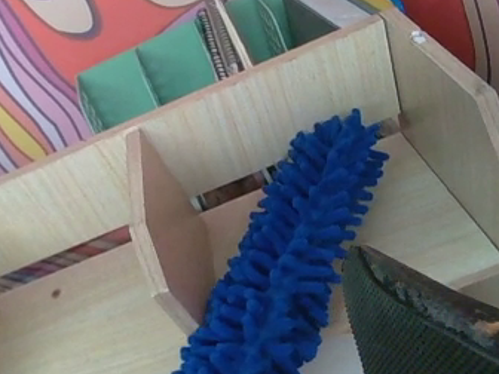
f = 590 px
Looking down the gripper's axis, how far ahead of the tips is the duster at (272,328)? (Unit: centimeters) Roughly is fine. 7cm.
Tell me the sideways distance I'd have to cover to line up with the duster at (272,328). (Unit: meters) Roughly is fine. 0.06m to the right.
